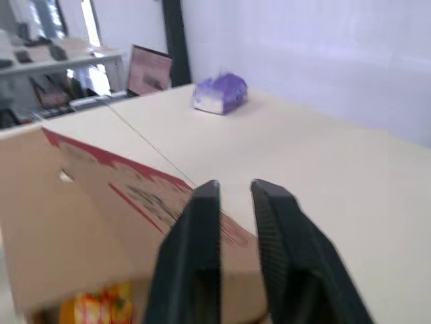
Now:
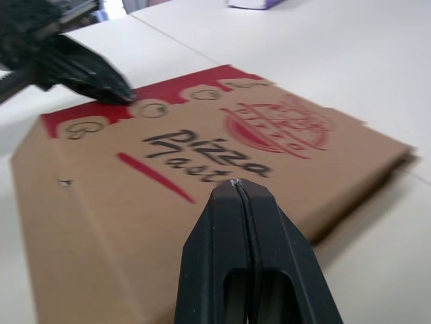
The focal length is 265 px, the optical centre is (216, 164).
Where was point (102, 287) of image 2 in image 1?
out of view
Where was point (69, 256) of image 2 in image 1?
out of view
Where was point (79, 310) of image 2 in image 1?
out of view
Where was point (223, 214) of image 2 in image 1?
on the gripper
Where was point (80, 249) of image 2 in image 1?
out of view
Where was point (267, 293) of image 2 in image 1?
on the gripper
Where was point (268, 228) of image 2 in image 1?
on the gripper
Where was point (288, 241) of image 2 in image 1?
on the gripper
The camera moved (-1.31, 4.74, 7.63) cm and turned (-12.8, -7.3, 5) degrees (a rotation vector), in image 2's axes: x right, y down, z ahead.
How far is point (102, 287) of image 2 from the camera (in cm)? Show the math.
In image 1: out of view, so can't triangulate
Depth ≈ 9.0 cm
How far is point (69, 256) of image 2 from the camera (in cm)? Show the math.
In image 1: out of view, so can't triangulate
Depth ≈ 10.5 cm
